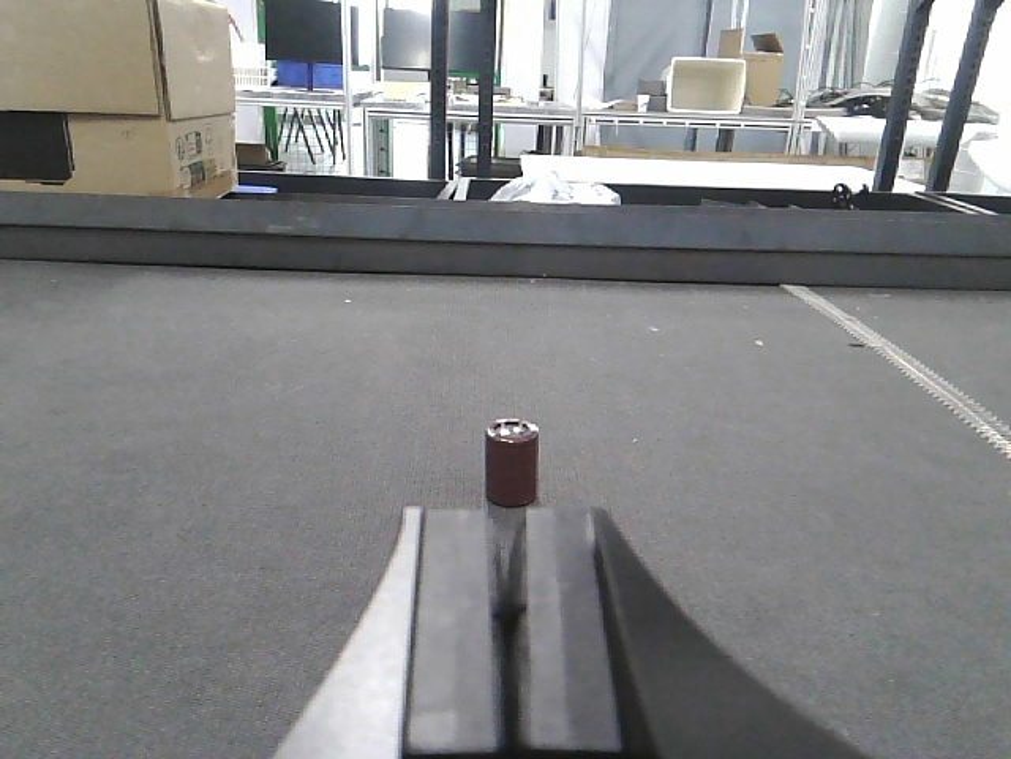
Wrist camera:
[request] Please work out how wide the cylindrical capacitor at [509, 462] is.
[reply] 29mm
[request] Tell me the actual length of the cylindrical capacitor at [509, 462].
[reply] 49mm
[request] Work out which of the cylindrical capacitor at [509, 462] and the pale strip at [901, 364] is closer to the camera.
[reply] The cylindrical capacitor
[request] Give me the direct distance from the pale strip at [901, 364] to the cylindrical capacitor at [509, 462].
[reply] 419mm
